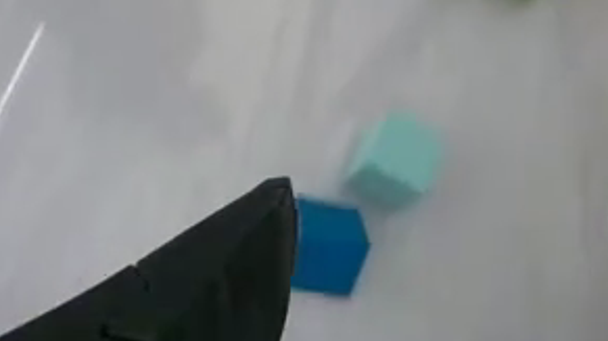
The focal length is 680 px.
**Question:** Say the depth of the small blue block at 333,233. In metres, please. Roughly is fine.
**Answer:** 0.28

**Question:** The small mint-teal cube at 398,155: how wide? In metres, please. Roughly is fine.
**Answer:** 0.04

